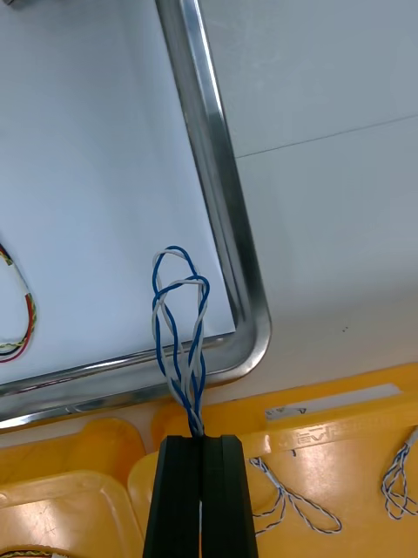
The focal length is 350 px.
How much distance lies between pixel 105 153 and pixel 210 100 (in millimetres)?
79

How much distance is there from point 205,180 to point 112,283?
0.321 feet

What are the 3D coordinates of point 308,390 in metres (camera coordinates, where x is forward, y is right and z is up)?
(0.266, 0.083, -0.086)

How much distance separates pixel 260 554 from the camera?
0.300 metres

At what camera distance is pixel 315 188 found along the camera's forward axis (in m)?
0.237

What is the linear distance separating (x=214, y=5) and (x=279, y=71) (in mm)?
57

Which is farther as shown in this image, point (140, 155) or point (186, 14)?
point (140, 155)

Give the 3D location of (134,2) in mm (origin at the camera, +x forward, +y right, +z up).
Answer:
(212, -42, 172)

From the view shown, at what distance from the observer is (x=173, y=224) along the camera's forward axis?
0.240 meters

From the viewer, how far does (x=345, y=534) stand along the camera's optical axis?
0.967 feet

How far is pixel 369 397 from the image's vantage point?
0.719 feet

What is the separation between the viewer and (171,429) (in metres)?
0.248

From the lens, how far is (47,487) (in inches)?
8.22

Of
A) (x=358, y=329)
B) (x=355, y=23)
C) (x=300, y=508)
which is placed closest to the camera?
(x=355, y=23)

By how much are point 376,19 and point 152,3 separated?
141mm

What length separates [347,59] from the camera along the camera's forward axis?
22.0cm

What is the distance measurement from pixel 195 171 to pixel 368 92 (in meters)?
0.125

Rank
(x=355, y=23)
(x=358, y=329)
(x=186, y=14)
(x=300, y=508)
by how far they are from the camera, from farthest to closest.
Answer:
(x=300, y=508) > (x=358, y=329) > (x=355, y=23) > (x=186, y=14)

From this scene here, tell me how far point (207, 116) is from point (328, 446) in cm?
26.3

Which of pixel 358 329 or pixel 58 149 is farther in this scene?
pixel 358 329

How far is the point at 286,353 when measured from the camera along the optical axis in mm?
265

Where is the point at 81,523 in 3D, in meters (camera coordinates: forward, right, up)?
(0.293, -0.104, -0.211)
